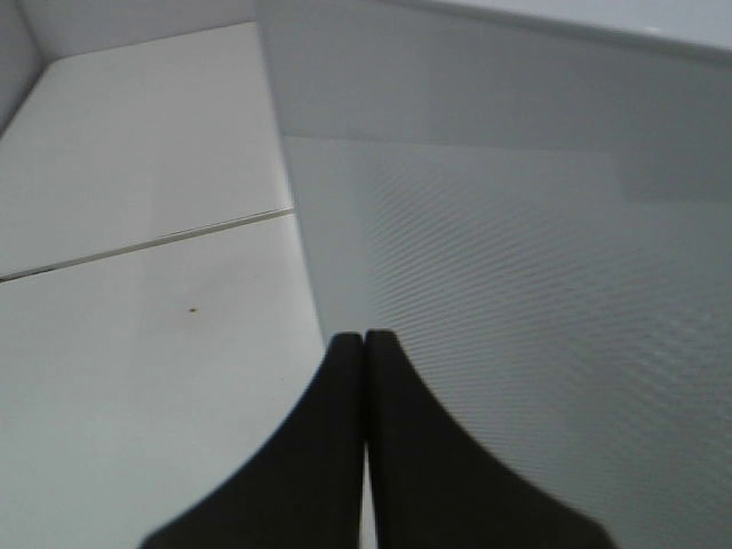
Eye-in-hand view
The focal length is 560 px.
Input: As seen in the photo, which lies farther from the camera: point [434, 130] or point [221, 373]?
Output: point [221, 373]
Input: what's the real distance point [333, 430] to point [221, 373]
(Unit: inches) Just the number.
Output: 12.7
Input: How far does point [262, 134] lie from the point of view of this shot (inches)? Just the number.
Output: 26.1
Input: Depth to point [200, 268], please. (Unit: inches) Just the number.
Output: 18.9
Input: In this photo, does point [699, 287] lie less than 6 inches from the point the shot was taken from? True or false?
Output: true
